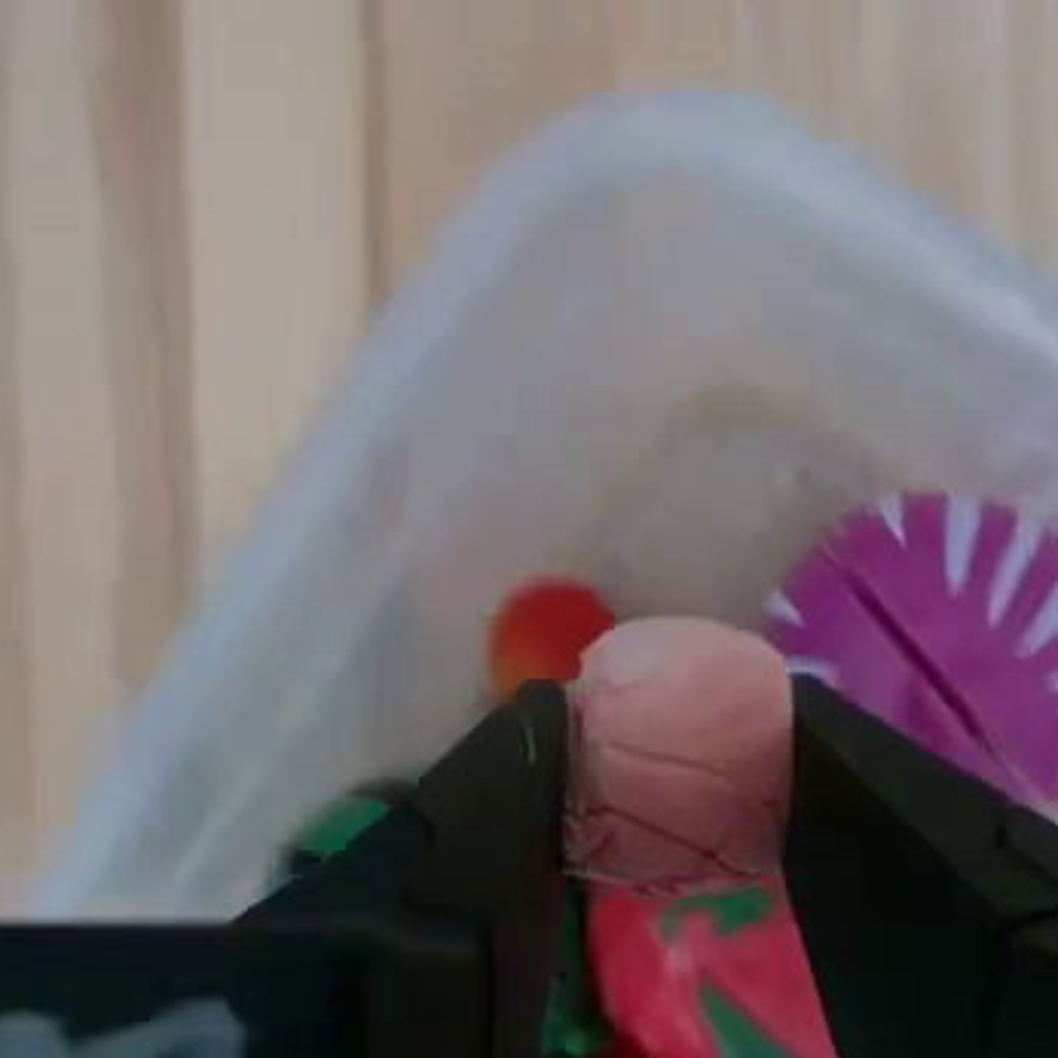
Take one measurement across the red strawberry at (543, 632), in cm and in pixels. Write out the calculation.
Physical span: about 2.3 cm
Edges: (499, 692), (580, 584)
Apparent span = sqrt((580 - 499)^2 + (692 - 584)^2) = 135 px
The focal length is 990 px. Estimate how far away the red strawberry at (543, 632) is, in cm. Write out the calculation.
Depth = focal length * physical span / apparent span = 990 * 2.3 / 135 = 16.9 cm
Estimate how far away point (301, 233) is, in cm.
19.1
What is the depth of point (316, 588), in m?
0.193
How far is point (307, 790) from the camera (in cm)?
19.4
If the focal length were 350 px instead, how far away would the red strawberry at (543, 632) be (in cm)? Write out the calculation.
Depth = focal length * physical span / apparent span = 350 * 2.3 / 135 = 6.0 cm
